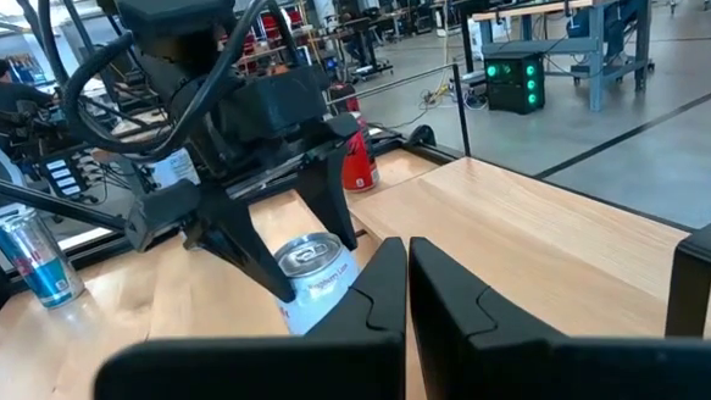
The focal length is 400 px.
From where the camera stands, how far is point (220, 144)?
254mm

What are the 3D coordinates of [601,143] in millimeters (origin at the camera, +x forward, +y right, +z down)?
(2573, 1634, -376)

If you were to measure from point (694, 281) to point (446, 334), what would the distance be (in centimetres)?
10.3

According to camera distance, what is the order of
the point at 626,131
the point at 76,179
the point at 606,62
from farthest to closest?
the point at 606,62 → the point at 626,131 → the point at 76,179

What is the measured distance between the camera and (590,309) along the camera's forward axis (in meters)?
0.277

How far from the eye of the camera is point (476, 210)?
0.438 meters

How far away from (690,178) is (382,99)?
300.6 centimetres

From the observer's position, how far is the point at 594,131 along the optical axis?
2792 mm

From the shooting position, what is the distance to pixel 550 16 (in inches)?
141.51

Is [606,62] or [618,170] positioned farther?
[606,62]

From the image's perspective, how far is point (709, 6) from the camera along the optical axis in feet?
15.025

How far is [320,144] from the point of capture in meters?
0.308

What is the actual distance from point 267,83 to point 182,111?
72 millimetres

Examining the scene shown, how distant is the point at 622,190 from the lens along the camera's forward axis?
2.015 meters

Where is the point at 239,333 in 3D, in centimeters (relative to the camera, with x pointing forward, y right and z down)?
(41.8, -12.0, 13.9)

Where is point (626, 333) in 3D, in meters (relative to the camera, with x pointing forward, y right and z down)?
(0.253, 0.176, 0.087)

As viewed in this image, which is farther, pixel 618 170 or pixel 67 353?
pixel 618 170

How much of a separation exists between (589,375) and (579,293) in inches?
11.87

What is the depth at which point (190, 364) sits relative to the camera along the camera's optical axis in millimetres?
36

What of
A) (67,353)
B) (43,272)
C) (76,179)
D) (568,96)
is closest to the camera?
(67,353)

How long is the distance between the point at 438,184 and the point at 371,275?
1.478 feet

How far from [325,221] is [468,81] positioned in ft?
13.208

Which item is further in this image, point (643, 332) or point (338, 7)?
point (338, 7)
